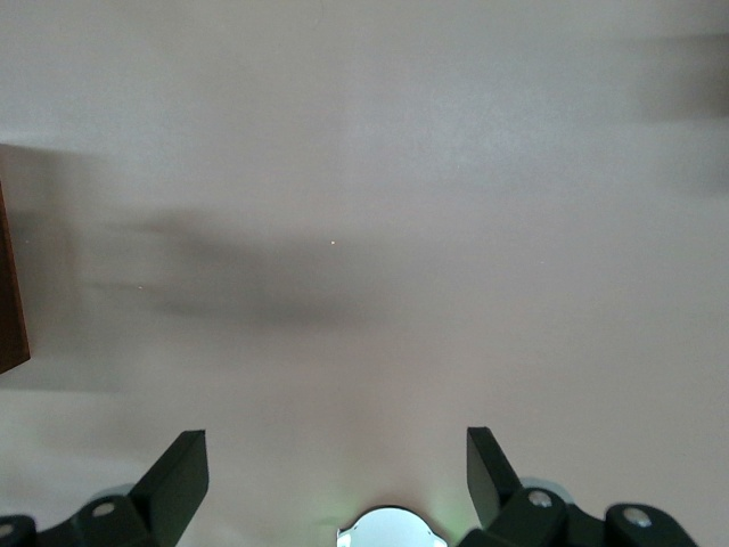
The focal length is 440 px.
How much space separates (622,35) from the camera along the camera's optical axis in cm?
56.0

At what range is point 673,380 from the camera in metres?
0.654

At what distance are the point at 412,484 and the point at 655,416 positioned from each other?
394 millimetres

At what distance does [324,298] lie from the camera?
26.44 inches

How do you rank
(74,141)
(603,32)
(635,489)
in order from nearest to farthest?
1. (603,32)
2. (74,141)
3. (635,489)

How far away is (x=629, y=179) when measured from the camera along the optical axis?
0.597 metres

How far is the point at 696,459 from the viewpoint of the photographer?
67.9cm

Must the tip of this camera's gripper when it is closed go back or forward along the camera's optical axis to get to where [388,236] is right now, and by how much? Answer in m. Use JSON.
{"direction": "forward", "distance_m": 0.479}

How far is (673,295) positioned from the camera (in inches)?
24.67

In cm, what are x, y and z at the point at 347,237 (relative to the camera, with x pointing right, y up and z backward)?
(-2.8, 5.5, -64.8)

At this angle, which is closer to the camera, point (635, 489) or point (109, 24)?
point (109, 24)

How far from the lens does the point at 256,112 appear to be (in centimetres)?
61.9

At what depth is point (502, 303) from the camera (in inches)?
25.60

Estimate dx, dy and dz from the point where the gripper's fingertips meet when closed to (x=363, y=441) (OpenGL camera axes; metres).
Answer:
(0.005, -0.212, -0.556)

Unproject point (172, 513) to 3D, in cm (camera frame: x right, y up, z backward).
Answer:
(-5.5, -6.7, -12.3)

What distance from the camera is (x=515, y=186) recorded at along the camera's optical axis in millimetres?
612

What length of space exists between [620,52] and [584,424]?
1.749 feet

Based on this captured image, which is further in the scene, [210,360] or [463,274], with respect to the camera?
[210,360]

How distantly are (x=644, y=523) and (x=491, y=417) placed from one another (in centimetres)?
63.8

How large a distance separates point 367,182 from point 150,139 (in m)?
0.323

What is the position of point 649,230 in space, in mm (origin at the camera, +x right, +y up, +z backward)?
(394, 62, -610)

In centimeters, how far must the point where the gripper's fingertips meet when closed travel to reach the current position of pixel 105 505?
7.9

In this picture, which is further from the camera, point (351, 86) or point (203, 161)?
point (203, 161)

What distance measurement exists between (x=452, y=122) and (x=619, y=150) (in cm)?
22.7

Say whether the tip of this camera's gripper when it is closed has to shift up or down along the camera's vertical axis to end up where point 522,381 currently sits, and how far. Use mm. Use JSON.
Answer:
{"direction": "down", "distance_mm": 103}

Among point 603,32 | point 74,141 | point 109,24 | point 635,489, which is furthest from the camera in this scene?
point 635,489

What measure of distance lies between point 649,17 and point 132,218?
2.504 ft
